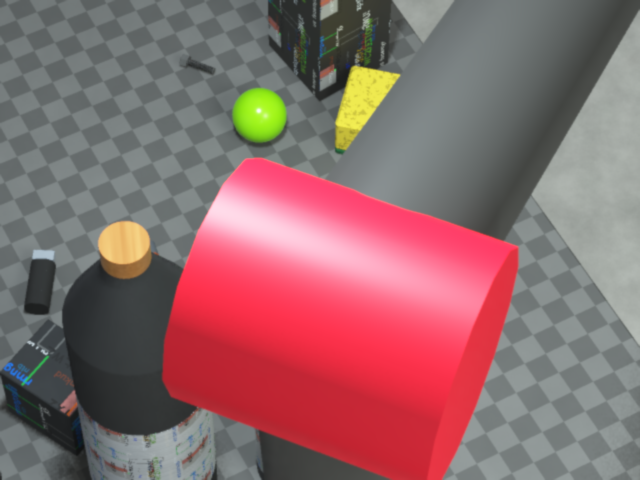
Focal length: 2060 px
From the viewpoint of this photo, the spot at pixel (472,282) is 0.77 m away.
The bottle near (130,366) has a depth from the camera of 1.24 m.
Between the spot at pixel (65,373) and the bolt near (195,64), the nearer to the camera turns out to be the spot at pixel (65,373).
The camera sees the spot at pixel (599,88) at a depth of 2.52 m.
In camera coordinates, the plug near (40,282) has a depth of 1.53 m.
The z-distance from the camera to the ball near (259,115) is 1.59 m.
